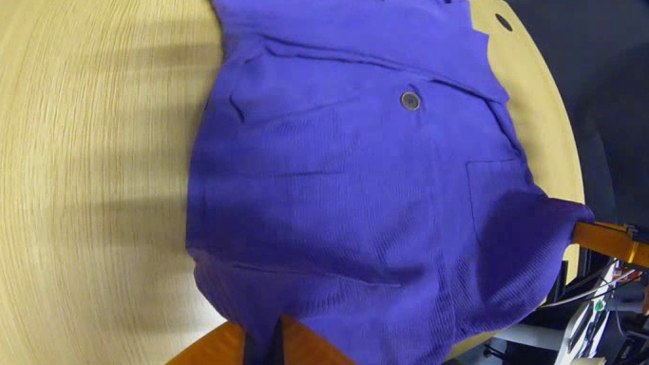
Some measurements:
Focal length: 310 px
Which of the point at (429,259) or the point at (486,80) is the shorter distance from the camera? The point at (429,259).
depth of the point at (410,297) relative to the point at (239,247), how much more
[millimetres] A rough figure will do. Approx. 36mm.
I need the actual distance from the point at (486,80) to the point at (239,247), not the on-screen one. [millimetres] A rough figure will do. Approx. 425mm.
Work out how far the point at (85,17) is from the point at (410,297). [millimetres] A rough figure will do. Approx. 462mm.
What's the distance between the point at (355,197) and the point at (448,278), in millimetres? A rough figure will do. Approx. 152mm.
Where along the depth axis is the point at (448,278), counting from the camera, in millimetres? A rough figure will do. Approx. 305mm.
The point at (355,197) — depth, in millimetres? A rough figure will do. Approx. 282mm.
